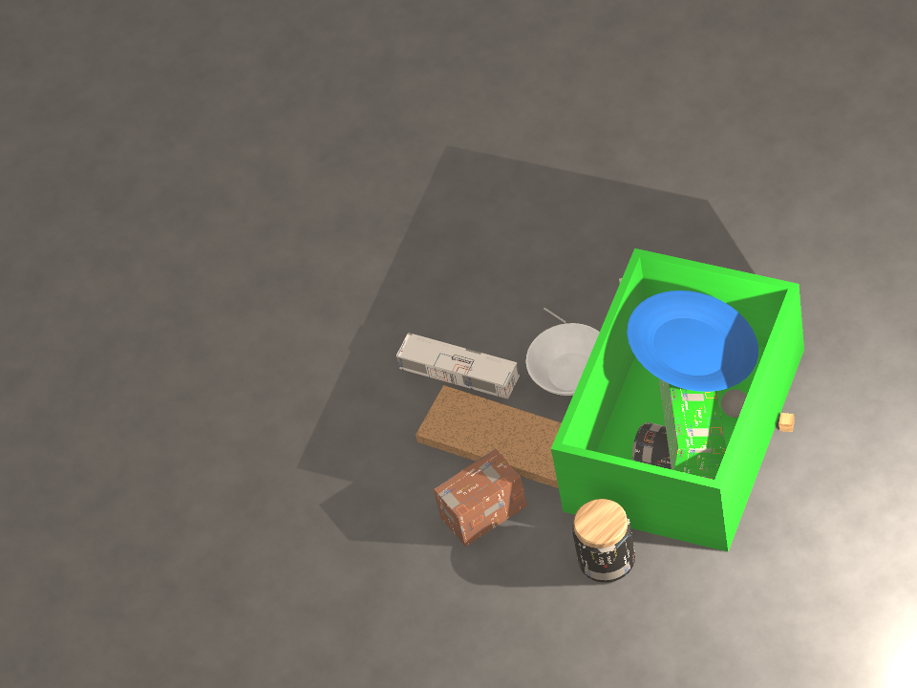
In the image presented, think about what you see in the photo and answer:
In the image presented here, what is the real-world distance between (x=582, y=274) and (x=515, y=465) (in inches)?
15.11

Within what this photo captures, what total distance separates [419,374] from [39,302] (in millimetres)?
652

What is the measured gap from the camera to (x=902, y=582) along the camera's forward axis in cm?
485.0

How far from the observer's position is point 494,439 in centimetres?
506.6

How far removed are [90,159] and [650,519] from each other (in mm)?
1220

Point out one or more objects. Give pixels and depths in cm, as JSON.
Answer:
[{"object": "ball", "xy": [733, 402], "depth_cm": 502.2}, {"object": "box", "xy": [489, 431], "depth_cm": 507.5}]

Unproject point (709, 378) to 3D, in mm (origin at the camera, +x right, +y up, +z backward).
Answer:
(372, -52, -4937)

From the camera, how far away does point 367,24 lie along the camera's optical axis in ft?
18.449

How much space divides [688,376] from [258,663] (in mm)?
764

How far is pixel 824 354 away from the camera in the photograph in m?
5.104

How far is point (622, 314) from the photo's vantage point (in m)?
5.024

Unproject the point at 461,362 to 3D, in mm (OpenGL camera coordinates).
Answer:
(5, -29, -5138)

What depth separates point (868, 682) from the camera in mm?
4760

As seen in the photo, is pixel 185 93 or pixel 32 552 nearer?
pixel 32 552

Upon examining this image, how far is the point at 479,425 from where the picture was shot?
5.084 metres

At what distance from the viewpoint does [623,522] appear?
190.73 inches

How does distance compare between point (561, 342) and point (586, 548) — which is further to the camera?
point (561, 342)
